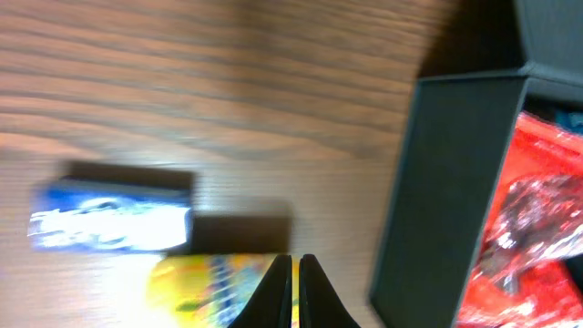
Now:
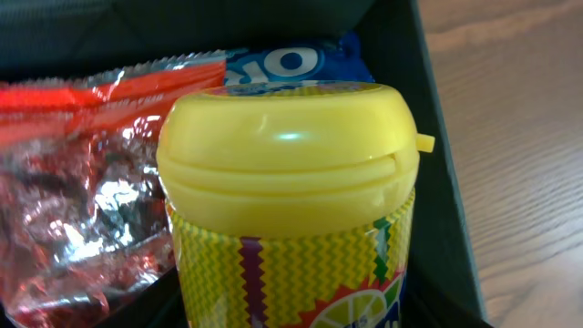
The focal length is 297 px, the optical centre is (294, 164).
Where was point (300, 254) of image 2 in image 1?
out of view
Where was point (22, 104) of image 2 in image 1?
[561, 143]
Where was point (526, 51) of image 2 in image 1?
out of view
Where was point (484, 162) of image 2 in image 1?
out of view
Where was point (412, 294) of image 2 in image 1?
on the gripper
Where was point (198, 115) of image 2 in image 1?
out of view
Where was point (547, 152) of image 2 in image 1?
out of view
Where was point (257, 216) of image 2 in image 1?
out of view
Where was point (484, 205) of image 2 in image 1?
out of view
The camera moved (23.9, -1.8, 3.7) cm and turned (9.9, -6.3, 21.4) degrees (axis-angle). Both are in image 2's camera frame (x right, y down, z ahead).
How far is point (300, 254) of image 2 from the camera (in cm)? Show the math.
Match in image 1: out of view, so can't triangulate
Depth by eye ≈ 5.2 cm
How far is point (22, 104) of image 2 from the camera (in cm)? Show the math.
Match in image 1: (561, 143)
Lens distortion: small
Without the rotation = (561, 143) rotated by (-9.9, 6.3, -21.4) degrees = (597, 83)
Shift in x = 597 − 22 = 575 px
Pixels from centre = 597 − 294 = 303 px
Depth = (focal length × move right − pixels from centre × move ahead) ÷ shift = (297 × 23.9 − 303 × 3.7) ÷ 575 = (7098.3 − 1121.1) ÷ 575 = 5977.2 ÷ 575 = 10.4 cm
